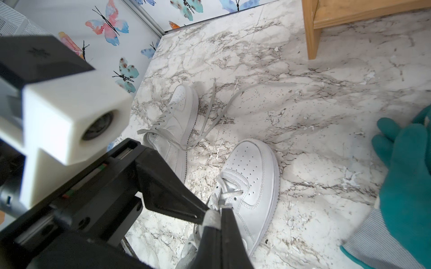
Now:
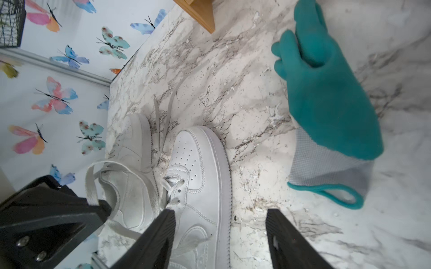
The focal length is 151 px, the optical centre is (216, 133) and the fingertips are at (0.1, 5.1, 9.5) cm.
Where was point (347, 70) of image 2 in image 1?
out of view
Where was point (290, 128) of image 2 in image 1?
[362, 201]
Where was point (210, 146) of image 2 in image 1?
[272, 171]
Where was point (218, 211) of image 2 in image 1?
[260, 232]
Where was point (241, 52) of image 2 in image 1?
[337, 99]
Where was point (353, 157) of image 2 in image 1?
[422, 266]
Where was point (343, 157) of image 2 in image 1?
[412, 261]
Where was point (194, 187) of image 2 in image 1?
[249, 202]
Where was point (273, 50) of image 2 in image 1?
[380, 124]
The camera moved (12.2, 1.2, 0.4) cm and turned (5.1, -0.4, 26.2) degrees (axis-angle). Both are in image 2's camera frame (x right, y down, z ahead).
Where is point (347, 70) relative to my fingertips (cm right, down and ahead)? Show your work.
In image 1: out of view, so can't triangulate
Depth: about 13.1 cm
Right of the camera: about 11.4 cm
Down from the camera: about -5.1 cm
From the fingertips = (right, down, depth) - fingertips = (11.4, -5.1, 13.1) - (0.1, 5.1, 9.5) = (11.3, -10.2, 3.6) cm
Between the fingers? no
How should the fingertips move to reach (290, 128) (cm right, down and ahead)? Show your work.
In image 1: (362, 201)
Lens distortion: small
Without the rotation = (362, 201) rotated by (-5.1, 0.4, -26.2) degrees = (386, 142)
Disparity in x = 386 - 290 = 96 px
Pixels from centre = 386 - 216 = 170 px
Depth = (focal length * move right - pixels from centre * move ahead) / disparity = (151 * 12.2 - 170 * 0.4) / 96 = (1842.2 - 68) / 96 = 1774.2 / 96 = 18.5 cm
Right of the camera = (x - centre x) * depth / focal length = (290 - 216) * 18.5 / 151 = 9.1 cm
Down from the camera = (y - centre y) * depth / focal length = (128 - 133) * 18.5 / 151 = -0.6 cm
From the fingertips = (right, down, depth) - fingertips = (9.1, -0.6, 18.5) - (0.1, 5.1, 9.5) = (9.0, -5.7, 9.0) cm
Between the fingers? no
